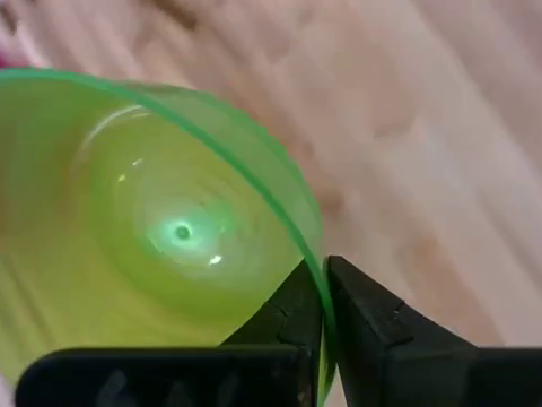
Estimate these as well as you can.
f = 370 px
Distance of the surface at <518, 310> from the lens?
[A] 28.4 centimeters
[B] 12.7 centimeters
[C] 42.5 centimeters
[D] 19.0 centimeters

A

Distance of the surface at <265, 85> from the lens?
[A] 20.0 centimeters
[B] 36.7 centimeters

B

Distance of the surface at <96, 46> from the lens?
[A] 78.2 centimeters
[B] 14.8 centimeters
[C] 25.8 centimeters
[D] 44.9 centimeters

D

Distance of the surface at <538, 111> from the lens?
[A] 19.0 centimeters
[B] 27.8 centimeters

B

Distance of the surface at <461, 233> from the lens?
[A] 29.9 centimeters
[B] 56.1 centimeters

A

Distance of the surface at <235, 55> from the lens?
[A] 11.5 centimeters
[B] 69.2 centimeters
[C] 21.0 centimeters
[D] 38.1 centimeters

D

